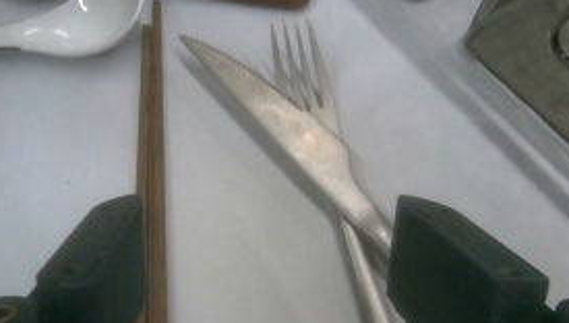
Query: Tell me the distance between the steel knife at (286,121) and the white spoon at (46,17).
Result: Approximately 13.8cm.
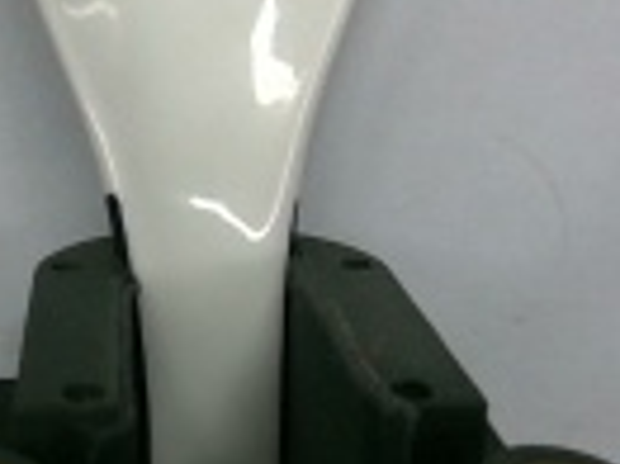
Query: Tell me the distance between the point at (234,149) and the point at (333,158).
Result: Approximately 2.7cm.
